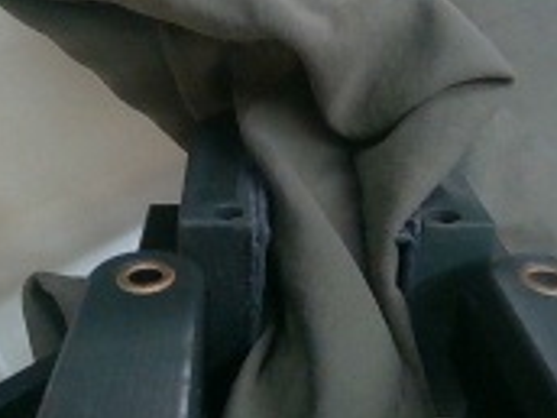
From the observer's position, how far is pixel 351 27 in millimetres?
90

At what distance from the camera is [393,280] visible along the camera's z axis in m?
0.084

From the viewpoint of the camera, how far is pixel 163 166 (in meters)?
0.227

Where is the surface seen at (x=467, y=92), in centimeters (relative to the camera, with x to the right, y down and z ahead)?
(2.5, -1.6, 9.4)

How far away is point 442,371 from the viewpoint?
0.084 metres

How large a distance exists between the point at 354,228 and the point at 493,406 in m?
0.026

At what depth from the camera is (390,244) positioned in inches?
3.33

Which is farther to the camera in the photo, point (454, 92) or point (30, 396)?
point (454, 92)

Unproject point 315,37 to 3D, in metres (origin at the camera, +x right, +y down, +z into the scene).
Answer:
(0.005, -0.022, 0.088)

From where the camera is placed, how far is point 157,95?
10.5cm

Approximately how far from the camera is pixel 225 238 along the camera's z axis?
0.081 m

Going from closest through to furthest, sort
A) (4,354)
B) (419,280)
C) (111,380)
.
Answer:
(111,380) < (419,280) < (4,354)

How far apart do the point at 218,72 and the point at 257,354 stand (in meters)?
0.040

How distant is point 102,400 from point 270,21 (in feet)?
0.164

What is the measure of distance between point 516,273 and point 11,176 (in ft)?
0.551

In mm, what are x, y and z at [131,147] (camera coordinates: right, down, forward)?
(-47, -20, 222)

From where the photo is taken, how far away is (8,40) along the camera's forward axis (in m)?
0.191

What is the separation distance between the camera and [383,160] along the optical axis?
91 mm

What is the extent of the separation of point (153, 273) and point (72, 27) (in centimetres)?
3.9

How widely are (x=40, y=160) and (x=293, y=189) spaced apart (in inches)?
5.63

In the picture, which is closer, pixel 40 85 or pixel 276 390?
pixel 276 390

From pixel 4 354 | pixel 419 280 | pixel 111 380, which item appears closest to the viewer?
pixel 111 380

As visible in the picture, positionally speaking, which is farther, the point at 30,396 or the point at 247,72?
the point at 247,72
